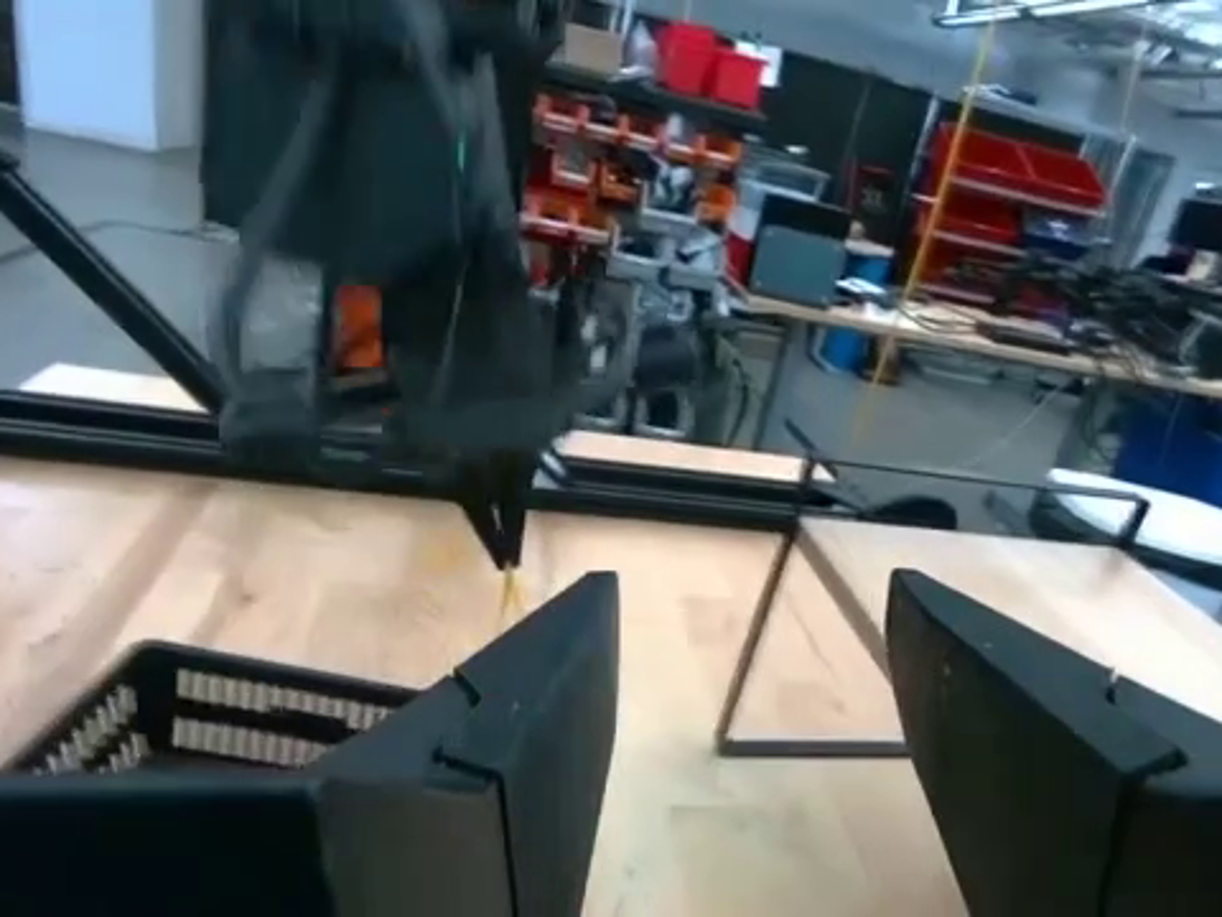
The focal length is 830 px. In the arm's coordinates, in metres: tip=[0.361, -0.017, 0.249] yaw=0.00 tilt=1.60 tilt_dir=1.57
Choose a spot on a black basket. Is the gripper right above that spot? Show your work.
Black basket: pixel (189, 709)
Where the gripper would land: below the image
Offset right in the image ≈ -0.187 m
Offset up in the image ≈ 0.212 m
Image right, in the arm's axes = (cos(yaw), sin(yaw)) = (cos(0.00), sin(0.00)) = (1.000, 0.000)
Image up, in the arm's axes = (-sin(yaw), cos(yaw)) = (0.000, 1.000)
Move = offset right × image right + offset up × image up = -0.187 × (1.000, 0.000) + 0.212 × (0.000, 1.000) = (-0.187, 0.212) m
Target = tip + move = (0.361, -0.017) + (-0.187, 0.212) = (0.174, 0.195) m
Distance to move = √((-0.187)² + 0.212²) = 0.283 m
Lined up (within 0.02 m)? 0.283 ≥ 0.02, so no
